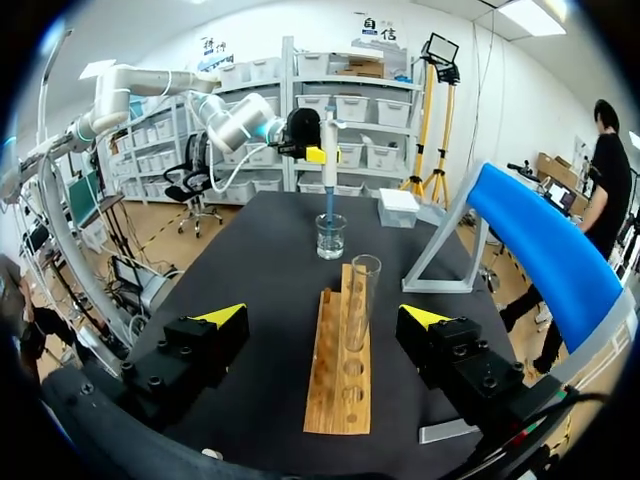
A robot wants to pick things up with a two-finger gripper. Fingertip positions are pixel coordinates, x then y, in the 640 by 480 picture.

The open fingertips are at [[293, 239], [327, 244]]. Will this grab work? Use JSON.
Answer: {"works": false, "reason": "finger_hits_object"}

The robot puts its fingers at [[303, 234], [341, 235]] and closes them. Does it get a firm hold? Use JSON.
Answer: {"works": false, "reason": "slips"}

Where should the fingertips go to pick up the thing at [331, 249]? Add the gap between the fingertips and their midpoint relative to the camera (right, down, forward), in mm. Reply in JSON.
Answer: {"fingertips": [[310, 239], [349, 240]], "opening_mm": 80, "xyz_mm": [13, 12, 434]}

